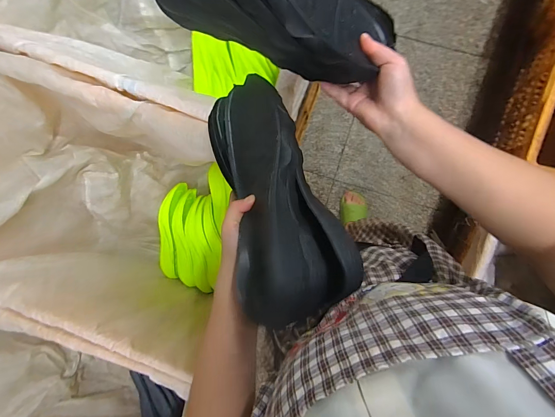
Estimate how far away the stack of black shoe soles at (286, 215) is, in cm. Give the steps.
Opposite edges: (217, 99), (323, 312)
Actual size: about 29.6 cm
Size in the image = sqrt((323 - 217)^2 + (312 - 99)^2) = 238 px
Focal length: about 310 px
Distance from the camera = focal length * actual size / size in the image = 310 * 29.6 / 238 = 38.6 cm
